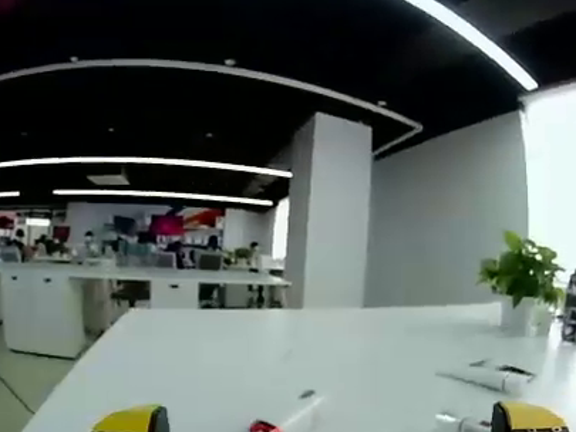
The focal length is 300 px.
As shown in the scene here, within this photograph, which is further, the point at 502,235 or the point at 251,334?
the point at 502,235

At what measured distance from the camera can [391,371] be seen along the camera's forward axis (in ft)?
1.678

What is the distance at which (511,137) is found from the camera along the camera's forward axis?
2.192 metres

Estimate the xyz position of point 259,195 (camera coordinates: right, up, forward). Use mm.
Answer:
(-527, 387, 5588)

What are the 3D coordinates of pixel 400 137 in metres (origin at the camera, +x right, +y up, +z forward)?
(1.413, 1.070, 3.648)

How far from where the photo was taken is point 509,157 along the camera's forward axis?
7.211ft

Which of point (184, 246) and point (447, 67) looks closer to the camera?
point (447, 67)

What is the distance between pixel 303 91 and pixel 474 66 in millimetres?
1695

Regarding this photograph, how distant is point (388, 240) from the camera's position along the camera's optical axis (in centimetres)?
385.2

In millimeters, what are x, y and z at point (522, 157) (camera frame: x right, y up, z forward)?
(2031, 638, 2061)

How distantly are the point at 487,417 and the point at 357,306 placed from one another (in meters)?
2.865

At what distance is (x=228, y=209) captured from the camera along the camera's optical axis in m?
5.409

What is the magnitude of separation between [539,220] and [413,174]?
1.860 meters

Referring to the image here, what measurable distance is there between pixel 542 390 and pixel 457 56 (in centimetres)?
259.0

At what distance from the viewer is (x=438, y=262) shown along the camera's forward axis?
2.942m

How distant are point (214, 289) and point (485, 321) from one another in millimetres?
3846

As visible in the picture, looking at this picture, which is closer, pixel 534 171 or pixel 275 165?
pixel 534 171

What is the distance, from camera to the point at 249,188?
18.426 ft

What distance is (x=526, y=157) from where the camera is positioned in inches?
79.51

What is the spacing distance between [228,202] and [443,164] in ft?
12.236

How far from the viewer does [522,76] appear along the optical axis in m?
1.655

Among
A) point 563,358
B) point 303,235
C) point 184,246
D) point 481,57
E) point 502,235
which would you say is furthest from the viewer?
point 184,246

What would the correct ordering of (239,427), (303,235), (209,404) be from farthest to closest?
(303,235)
(209,404)
(239,427)
